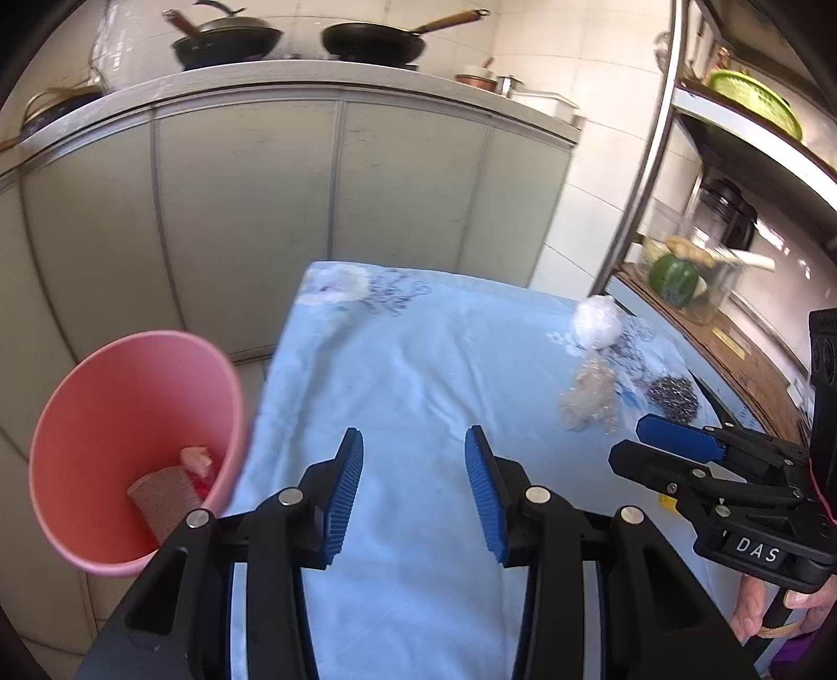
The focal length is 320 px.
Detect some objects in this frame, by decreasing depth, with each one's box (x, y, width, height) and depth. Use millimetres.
green squash: [649, 254, 50, 55]; 398 mm
white mesh ball: [572, 296, 49, 53]; 316 mm

